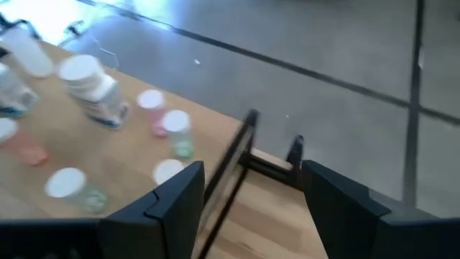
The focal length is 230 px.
Counting objects from the left edge of the photo, would the bottle at column 91, row 86 be counted before the orange vial at column 18, row 143? Answer in JSON.
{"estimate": "no"}

If a plate must go to the left of both the bottle at column 91, row 86 and the orange vial at column 18, row 143 in the image, which one must it go beside, the bottle at column 91, row 86 or the orange vial at column 18, row 143? Answer in JSON.
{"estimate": "the orange vial"}

If a pan meant to centre the white cap at column 66, row 183 went the wrong way, which edge of the view would the white cap at column 66, row 183 drift toward, left or right? Answer in JSON.
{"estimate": "left"}

Seen from the camera, would moving rightward make the gripper's sideways miss of the white cap at column 66, row 183 worse? Answer in JSON.
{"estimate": "yes"}

Suppose the pink white-capped vial at column 151, row 98 gets bumped leftward in the photo. Does that move it toward the centre? Answer in JSON.
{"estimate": "no"}

